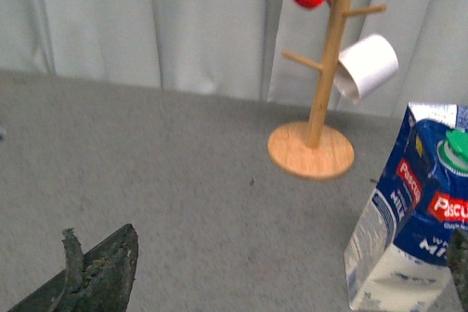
How far do the fingertips need to slide left or right to match up with the white mug at x=369, y=63 in cm? Return JSON. Count left as positive. Answer: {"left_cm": -13.3}
How far do the fingertips need to slide left or right to match up with the carton at x=443, y=179 in cm? Return JSON. Positive means left. Answer: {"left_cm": -11.8}
How far does the camera sit from the carton at x=443, y=179 in cm? Return JSON. Answer: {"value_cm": 25.1}
From the tips of the fingers, how far forward along the approach axis is the white mug at x=369, y=63 in cm? Return JSON. Answer: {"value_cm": 39.1}
